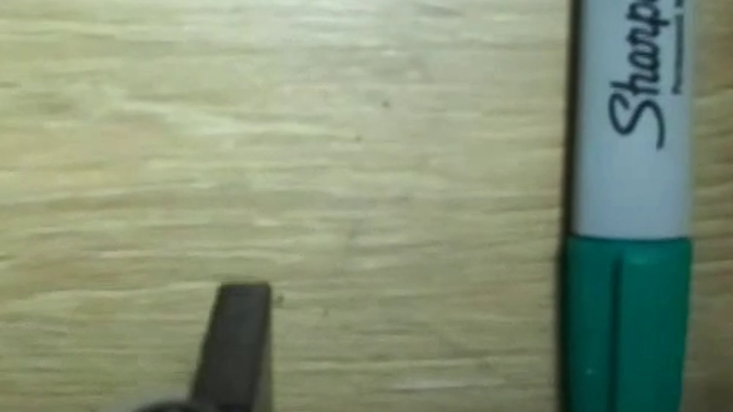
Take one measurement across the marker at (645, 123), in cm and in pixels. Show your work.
Physical size: about 2.0 cm
Endpoints: (575, 122), (691, 125)
Size in the image = sqrt((691 - 575)^2 + (125 - 122)^2) = 116 px
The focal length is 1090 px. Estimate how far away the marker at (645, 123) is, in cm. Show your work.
Depth = focal length * physical size / size in the image = 1090 * 2.0 / 116 = 18.8 cm
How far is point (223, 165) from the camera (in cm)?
20.6
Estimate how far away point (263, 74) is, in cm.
20.4
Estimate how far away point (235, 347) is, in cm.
13.6
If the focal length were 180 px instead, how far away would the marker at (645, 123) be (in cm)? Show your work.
Depth = focal length * physical size / size in the image = 180 * 2.0 / 116 = 3.1 cm
